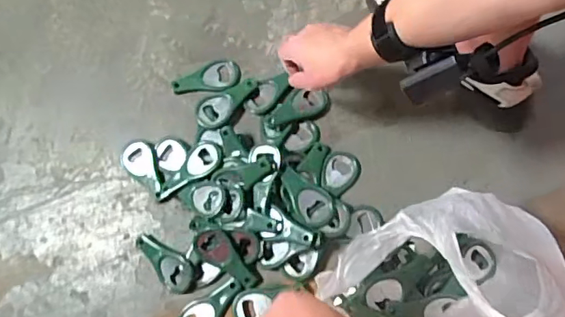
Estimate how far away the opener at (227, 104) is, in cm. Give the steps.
Edge pixels: (196, 119), (258, 91)
Actual size ≈ 9.3 cm
Size in the image = sqrt((258 - 196)^2 + (119 - 91)^2) = 68 px
Focal length ≈ 500 px
Depth = focal length * actual size / size in the image = 500 * 9.3 / 68 = 68.4 cm
